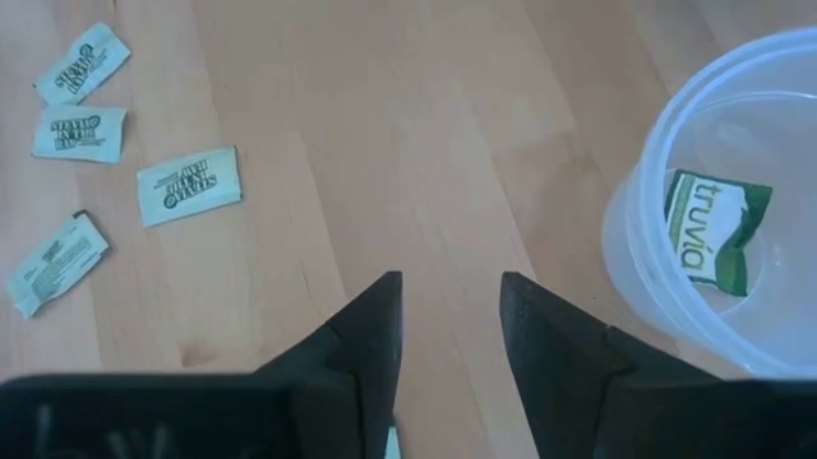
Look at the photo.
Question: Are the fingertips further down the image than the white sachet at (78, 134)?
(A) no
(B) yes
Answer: B

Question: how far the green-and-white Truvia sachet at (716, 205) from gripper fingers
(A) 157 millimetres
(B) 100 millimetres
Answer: A

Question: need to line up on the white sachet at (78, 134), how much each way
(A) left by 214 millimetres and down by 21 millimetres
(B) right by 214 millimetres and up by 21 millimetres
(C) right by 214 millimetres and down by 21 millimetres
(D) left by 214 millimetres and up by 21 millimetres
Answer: D

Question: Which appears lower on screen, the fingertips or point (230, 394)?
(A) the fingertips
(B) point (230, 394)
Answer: B

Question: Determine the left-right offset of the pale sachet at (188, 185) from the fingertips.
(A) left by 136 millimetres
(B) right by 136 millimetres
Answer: A

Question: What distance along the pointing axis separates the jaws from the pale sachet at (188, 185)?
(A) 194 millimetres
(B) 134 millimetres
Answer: B

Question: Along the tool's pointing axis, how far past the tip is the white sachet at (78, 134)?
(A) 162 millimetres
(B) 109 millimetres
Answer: A

